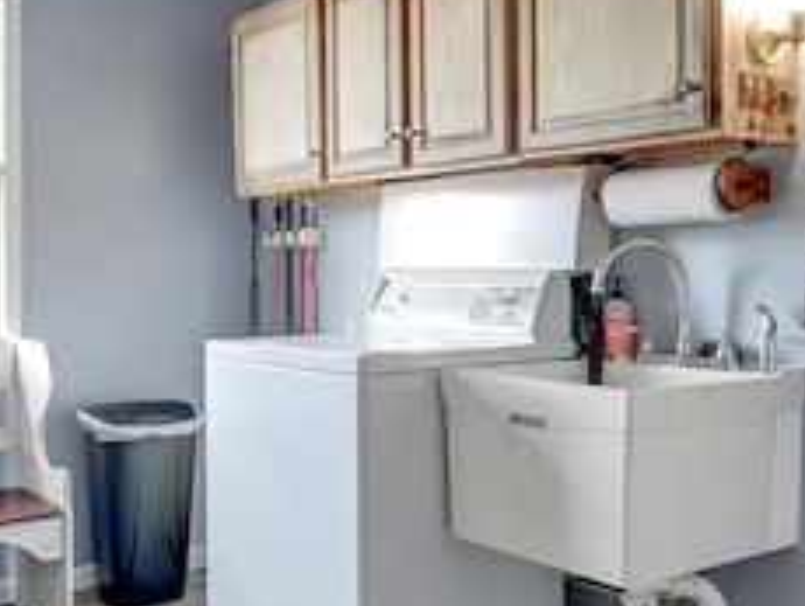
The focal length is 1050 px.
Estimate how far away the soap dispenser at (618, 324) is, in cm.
263.1
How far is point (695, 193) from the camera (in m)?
2.408
